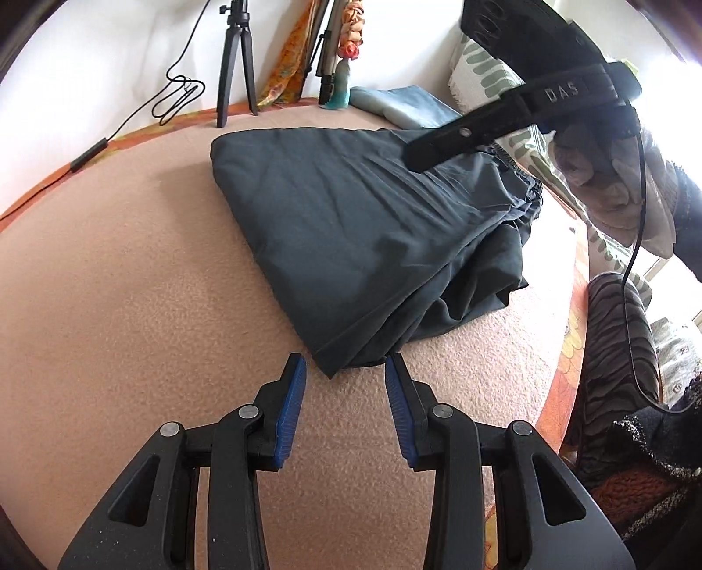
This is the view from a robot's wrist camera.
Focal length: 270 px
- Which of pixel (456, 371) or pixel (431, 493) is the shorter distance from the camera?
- pixel (431, 493)
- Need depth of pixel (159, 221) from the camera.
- around 175 millimeters
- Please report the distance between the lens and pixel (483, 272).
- around 172 millimeters
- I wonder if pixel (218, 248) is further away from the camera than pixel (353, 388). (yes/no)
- yes
